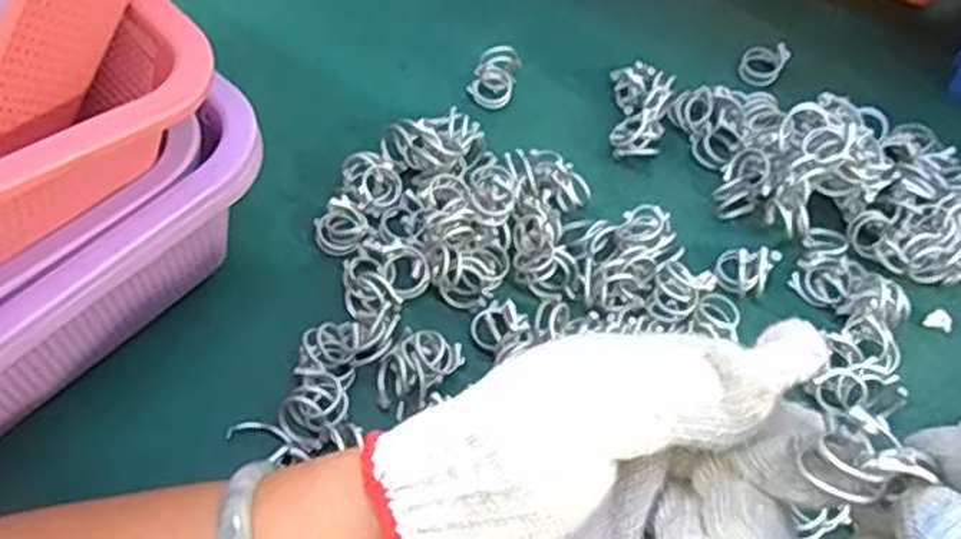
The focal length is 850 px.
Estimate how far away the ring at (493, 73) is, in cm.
47.5
